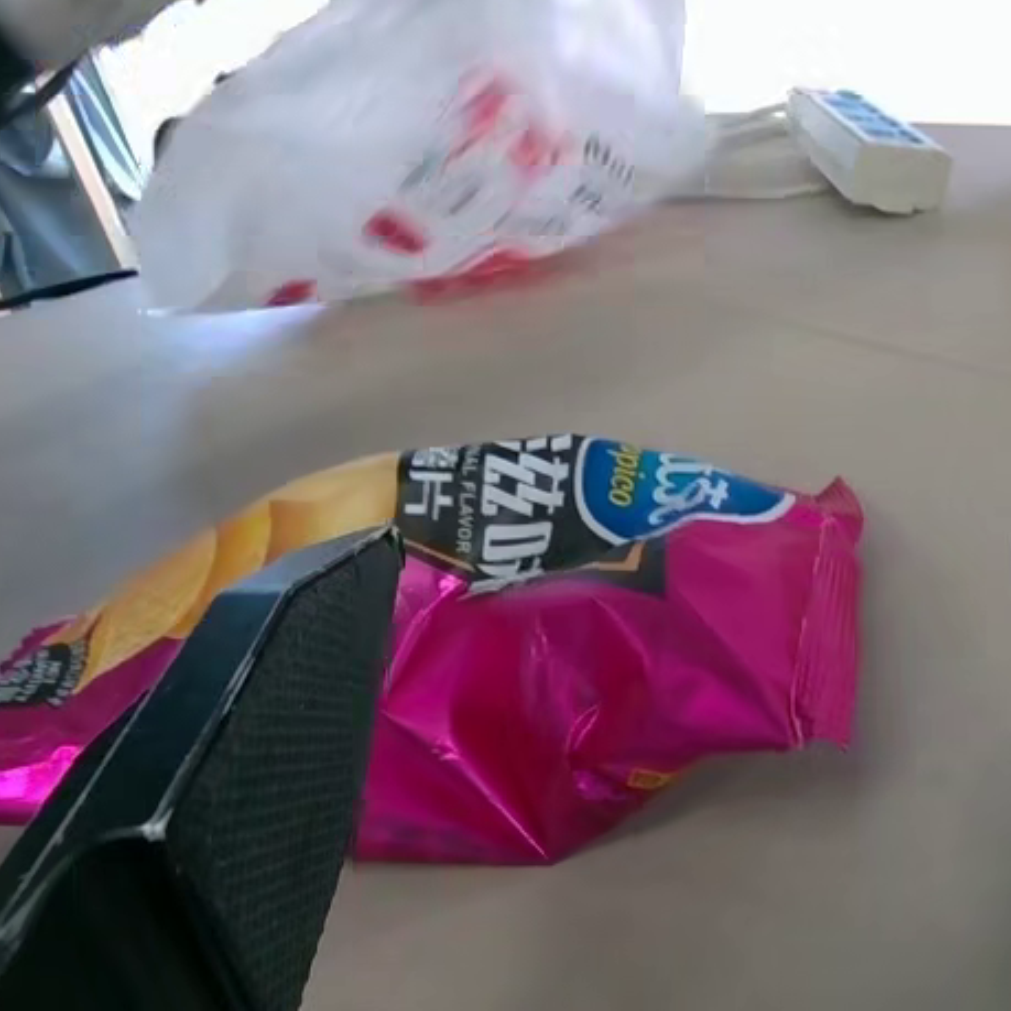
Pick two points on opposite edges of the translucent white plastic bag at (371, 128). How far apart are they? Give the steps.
Physical size ≈ 24.0 cm
Opposite edges: (163, 158), (679, 85)
Size in the image = √((679 − 163)² + (158 − 85)²) = 521 px
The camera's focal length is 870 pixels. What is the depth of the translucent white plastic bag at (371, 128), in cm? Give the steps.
Distance = focal length × physical size / size in the image = 870 × 24.0 / 521 = 40.1 cm
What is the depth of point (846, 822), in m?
0.151
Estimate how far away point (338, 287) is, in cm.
41.2
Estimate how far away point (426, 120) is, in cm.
37.6
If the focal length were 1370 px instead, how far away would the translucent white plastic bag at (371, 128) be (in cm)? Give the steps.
Distance = focal length × physical size / size in the image = 1370 × 24.0 / 521 = 63.1 cm
